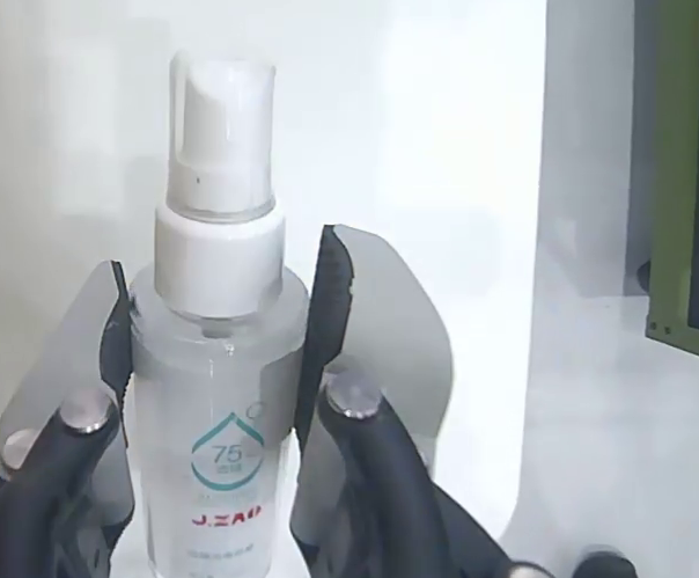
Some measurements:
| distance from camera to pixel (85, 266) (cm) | 19.9 |
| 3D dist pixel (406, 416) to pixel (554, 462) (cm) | 95.2 |
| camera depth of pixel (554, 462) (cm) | 95.4 |
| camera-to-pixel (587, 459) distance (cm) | 96.1 |
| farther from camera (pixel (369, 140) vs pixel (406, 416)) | pixel (369, 140) |
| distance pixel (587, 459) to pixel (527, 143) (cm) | 86.6 |
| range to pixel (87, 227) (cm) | 19.8 |
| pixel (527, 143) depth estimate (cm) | 21.9 |
